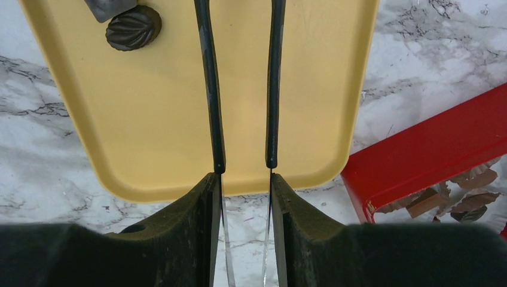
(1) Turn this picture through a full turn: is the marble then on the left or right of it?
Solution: right
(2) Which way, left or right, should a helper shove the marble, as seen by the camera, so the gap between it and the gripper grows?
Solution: right
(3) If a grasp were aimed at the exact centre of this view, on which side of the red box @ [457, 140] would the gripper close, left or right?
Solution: left
